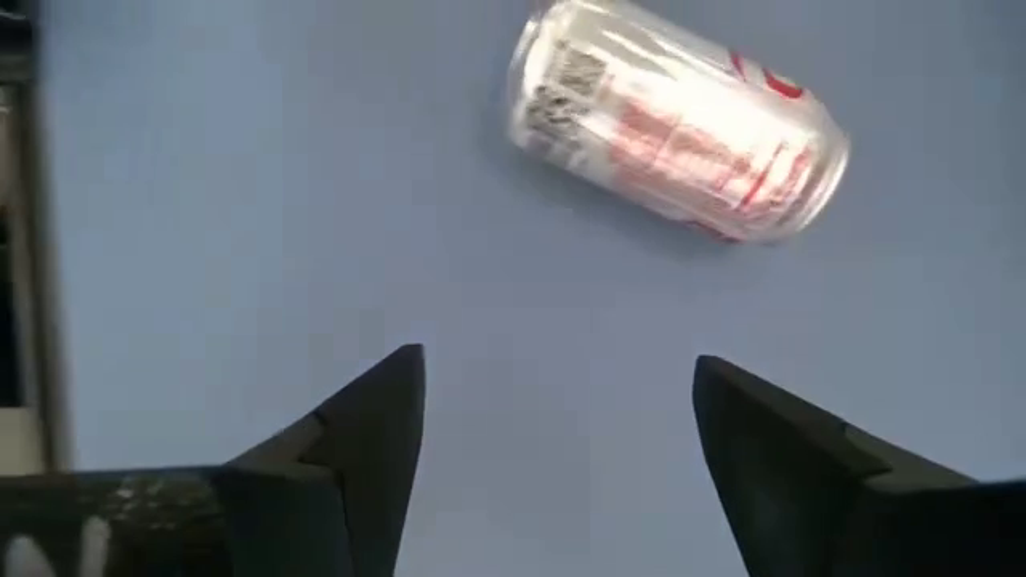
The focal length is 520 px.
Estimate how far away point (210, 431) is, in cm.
23.7
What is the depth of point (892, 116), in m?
0.240
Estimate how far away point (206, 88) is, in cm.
23.2
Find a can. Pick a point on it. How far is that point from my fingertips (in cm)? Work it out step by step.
Where the fingertips would meet: at (569, 380), depth ≈ 10.9 cm
Can: at (674, 119), depth ≈ 17.9 cm
Forward = object depth - fingertip depth = 17.9 - 10.9 = 7.0 cm
Right of the fingertips ≈ 4.3 cm
Down from the fingertips ≈ -7.8 cm
Total distance = sqrt(forward^2 + right^2 + down^2) = sqrt(7.0^2 + 4.3^2 + (-7.8)^2) = 11.3 cm
